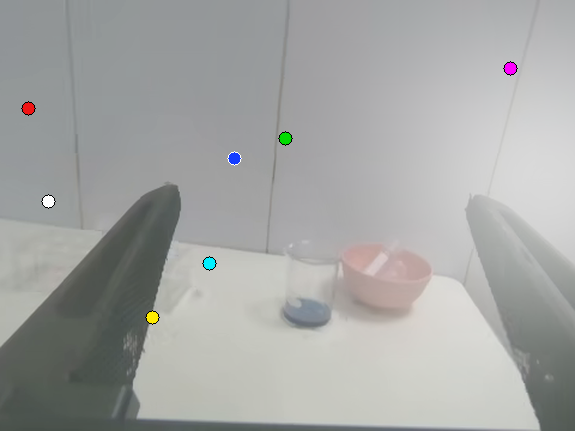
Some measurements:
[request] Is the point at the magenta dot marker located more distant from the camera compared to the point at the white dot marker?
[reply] nope
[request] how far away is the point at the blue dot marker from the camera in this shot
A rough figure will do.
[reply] 750 millimetres
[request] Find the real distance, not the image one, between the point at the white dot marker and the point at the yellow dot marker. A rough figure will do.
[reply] 447 millimetres
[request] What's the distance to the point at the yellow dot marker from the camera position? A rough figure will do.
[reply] 553 millimetres
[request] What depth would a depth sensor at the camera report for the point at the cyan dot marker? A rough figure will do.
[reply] 732 millimetres
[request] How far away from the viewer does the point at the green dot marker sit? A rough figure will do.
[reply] 726 millimetres
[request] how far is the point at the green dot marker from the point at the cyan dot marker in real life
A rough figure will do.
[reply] 275 millimetres
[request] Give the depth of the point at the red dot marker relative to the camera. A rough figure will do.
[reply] 763 millimetres
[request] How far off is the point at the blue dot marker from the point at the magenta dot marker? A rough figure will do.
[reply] 508 millimetres
